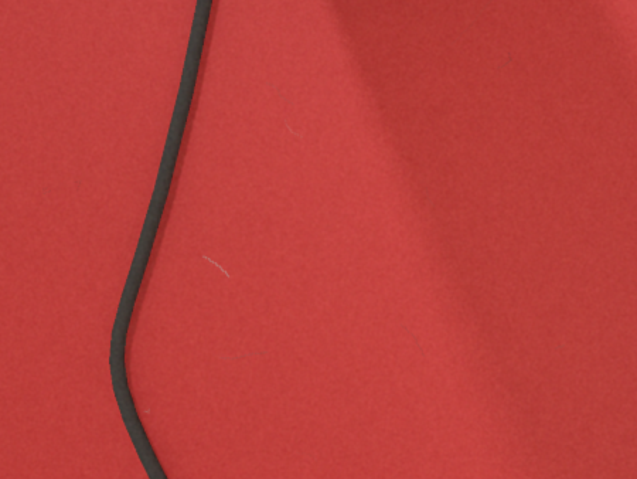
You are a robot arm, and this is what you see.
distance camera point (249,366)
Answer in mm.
250 mm
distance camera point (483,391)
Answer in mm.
230 mm
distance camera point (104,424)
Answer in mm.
265 mm
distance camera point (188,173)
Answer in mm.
255 mm
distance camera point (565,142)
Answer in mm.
221 mm
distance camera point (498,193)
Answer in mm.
227 mm
